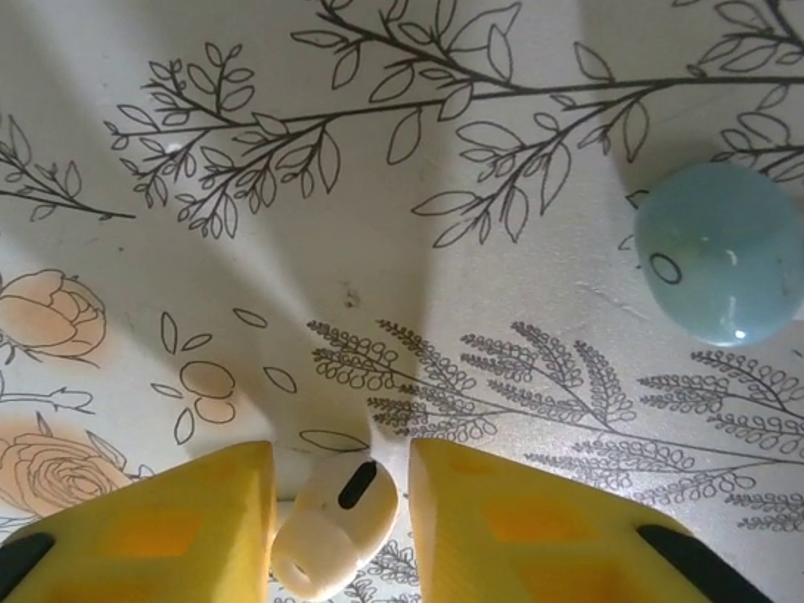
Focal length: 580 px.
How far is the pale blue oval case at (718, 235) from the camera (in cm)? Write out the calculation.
Physical span ≈ 2.1 cm
Edge pixels: (718, 162), (718, 345)
Span in pixels = 345 - 162 = 183 px
Depth = focal length * physical span / span in pixels = 580 * 2.1 / 183 = 6.7 cm
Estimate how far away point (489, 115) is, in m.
0.067
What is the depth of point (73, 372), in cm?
9.4
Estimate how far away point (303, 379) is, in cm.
9.0
